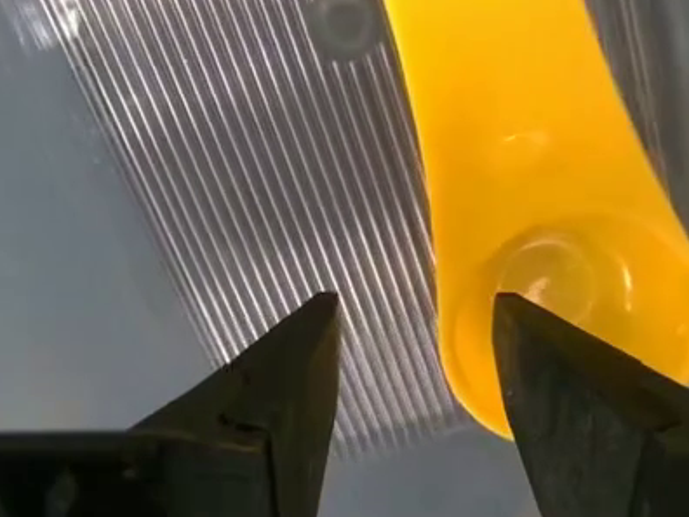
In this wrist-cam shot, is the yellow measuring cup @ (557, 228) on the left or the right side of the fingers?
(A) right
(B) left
A

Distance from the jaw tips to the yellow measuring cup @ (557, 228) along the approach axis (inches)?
0.7 inches

